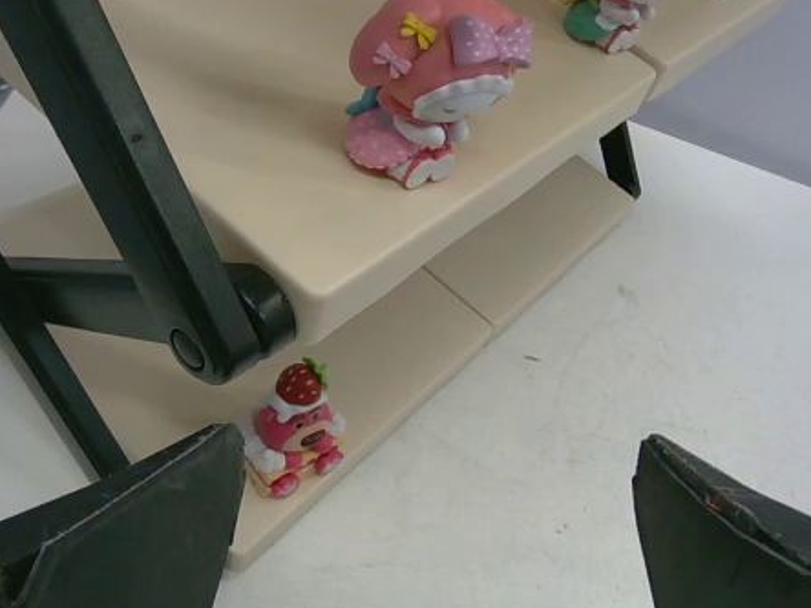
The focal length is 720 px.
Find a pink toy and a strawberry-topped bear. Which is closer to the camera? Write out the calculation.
Pink toy: pixel (441, 50), depth ≈ 18.7 cm
Strawberry-topped bear: pixel (291, 433), depth ≈ 34.2 cm
Depths: 18.7 < 34.2
Closer to the camera: pink toy
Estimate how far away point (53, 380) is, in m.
0.29
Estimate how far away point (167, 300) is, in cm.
17.7
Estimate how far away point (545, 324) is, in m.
0.55
